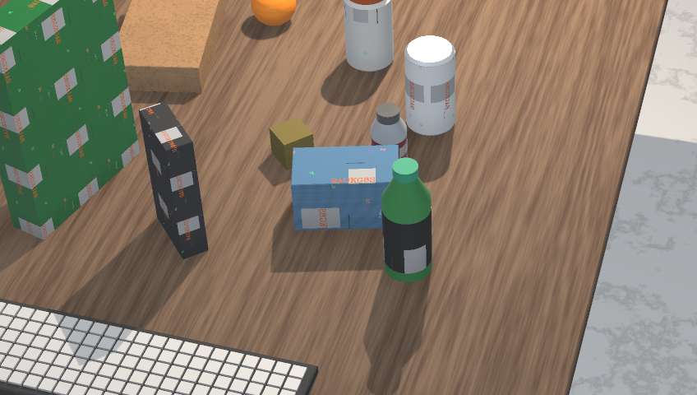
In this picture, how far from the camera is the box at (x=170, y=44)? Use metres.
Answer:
2.17 m
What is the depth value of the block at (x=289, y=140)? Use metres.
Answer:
2.01 m
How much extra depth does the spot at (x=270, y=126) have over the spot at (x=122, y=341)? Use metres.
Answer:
0.31 m
